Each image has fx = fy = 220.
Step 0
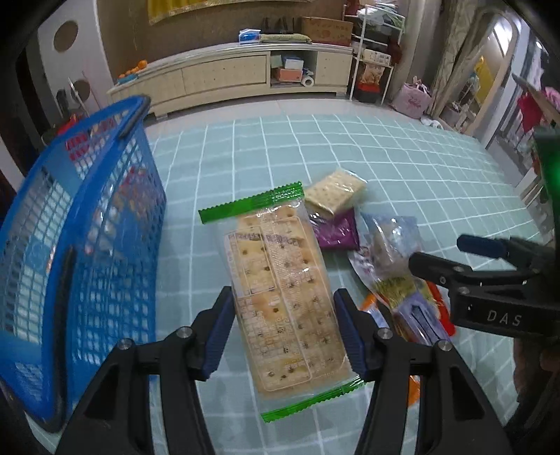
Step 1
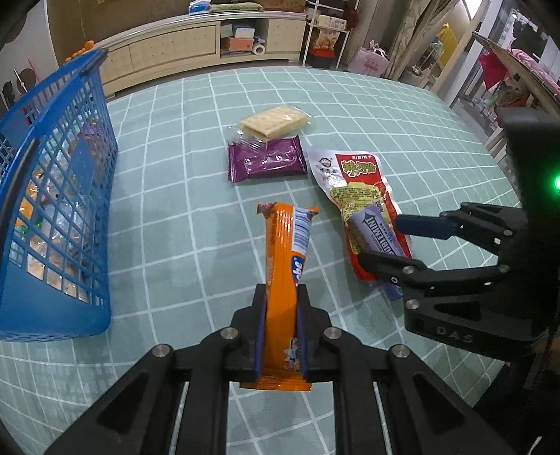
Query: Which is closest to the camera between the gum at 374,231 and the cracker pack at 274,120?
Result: gum
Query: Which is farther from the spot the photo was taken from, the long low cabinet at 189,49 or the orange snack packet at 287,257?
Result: long low cabinet
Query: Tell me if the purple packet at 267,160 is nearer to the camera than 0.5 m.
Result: Yes
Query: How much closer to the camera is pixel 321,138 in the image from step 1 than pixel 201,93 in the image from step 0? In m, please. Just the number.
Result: 0.864
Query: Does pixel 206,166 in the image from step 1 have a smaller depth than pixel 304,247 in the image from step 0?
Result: No
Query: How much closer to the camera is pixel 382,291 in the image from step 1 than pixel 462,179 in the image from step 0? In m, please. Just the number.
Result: 0.122
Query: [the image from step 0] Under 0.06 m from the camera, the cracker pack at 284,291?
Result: No
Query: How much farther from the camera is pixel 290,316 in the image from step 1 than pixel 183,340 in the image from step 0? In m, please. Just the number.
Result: 0.027
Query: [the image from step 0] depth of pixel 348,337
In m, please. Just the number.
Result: 0.087
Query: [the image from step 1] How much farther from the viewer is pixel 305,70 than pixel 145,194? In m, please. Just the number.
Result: 0.163
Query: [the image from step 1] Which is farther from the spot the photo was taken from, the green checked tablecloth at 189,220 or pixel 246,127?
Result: pixel 246,127
